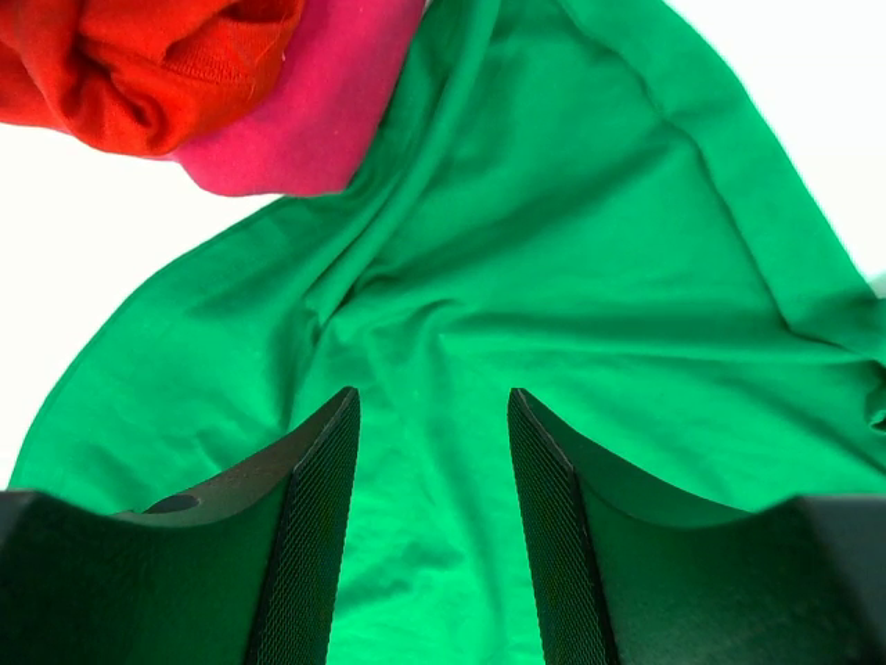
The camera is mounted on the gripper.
Prompt: Find the left/right offset of the green cloth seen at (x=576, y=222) relative to the tips of the gripper. Measure in cm. Reply in plain English.
Response: Relative to the jaws, the side-to-side position of the green cloth is 6.2 centimeters right.

Prompt: If the gripper moves 20 centimeters in the direction it points, is it still short of the green cloth, or not?
Response: no

